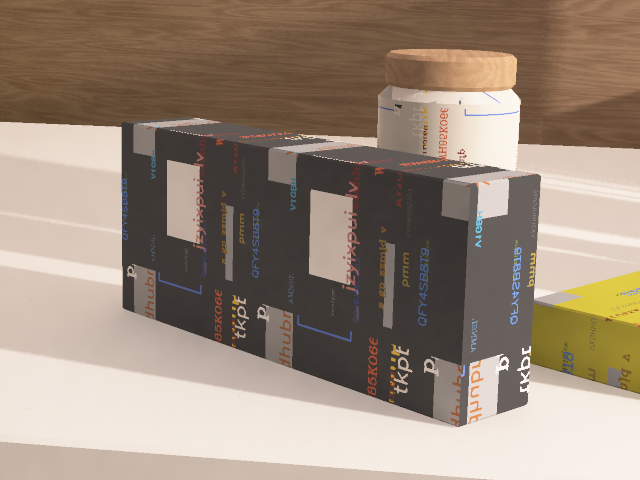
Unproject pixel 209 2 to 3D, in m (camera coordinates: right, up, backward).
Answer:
(-0.304, 0.652, -3.626)

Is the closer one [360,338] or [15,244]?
[360,338]

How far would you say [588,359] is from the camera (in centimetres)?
51.3

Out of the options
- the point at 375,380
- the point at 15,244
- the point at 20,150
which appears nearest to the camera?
the point at 375,380

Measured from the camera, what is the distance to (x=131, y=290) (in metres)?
0.595

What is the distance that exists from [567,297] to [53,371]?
8.14 inches

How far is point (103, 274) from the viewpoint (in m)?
0.668

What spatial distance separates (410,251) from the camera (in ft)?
1.523

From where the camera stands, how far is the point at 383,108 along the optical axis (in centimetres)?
59.7

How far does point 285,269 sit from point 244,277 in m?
0.026

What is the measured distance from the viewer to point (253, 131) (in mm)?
563

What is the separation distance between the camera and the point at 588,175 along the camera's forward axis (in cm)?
102.9

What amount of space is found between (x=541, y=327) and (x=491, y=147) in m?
0.095

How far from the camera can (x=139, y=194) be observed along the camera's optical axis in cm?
58.1

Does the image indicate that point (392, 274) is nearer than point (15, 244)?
Yes

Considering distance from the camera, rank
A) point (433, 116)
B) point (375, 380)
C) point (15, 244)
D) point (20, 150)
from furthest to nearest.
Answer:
point (20, 150) → point (15, 244) → point (433, 116) → point (375, 380)

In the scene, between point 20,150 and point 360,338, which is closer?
point 360,338

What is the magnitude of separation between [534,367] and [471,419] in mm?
77

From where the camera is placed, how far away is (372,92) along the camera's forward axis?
3464mm

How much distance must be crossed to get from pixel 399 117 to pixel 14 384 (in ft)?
0.680

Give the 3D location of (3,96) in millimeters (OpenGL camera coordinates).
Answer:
(-956, 433, -3986)

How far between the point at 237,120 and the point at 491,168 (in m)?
3.205

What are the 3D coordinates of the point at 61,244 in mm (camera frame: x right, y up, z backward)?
(-144, -3, -735)
